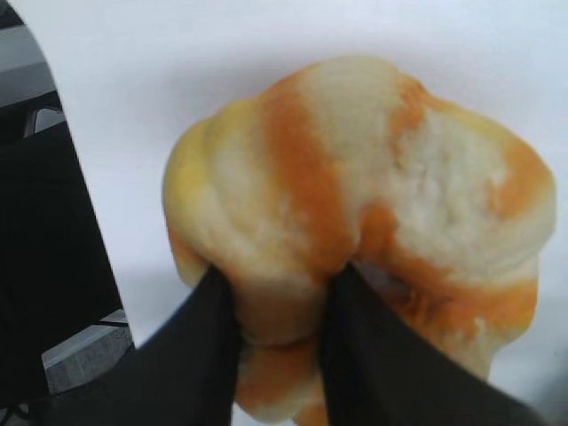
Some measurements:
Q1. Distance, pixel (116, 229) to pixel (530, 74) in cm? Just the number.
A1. 14

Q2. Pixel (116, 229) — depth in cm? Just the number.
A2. 16

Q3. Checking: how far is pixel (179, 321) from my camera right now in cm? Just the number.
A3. 8

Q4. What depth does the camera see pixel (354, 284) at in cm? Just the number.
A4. 10

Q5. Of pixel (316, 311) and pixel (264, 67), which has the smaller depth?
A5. pixel (316, 311)

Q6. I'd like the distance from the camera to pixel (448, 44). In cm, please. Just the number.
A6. 12

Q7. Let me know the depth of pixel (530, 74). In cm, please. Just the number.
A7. 12

